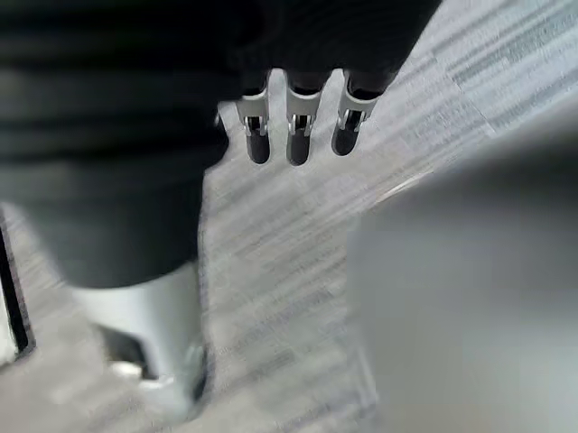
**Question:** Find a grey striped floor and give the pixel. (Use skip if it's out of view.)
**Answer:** <272, 271>

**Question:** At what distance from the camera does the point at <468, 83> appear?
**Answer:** The camera is 54.3 centimeters from the point at <468, 83>.

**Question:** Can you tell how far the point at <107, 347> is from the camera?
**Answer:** Its depth is about 7.7 centimeters.

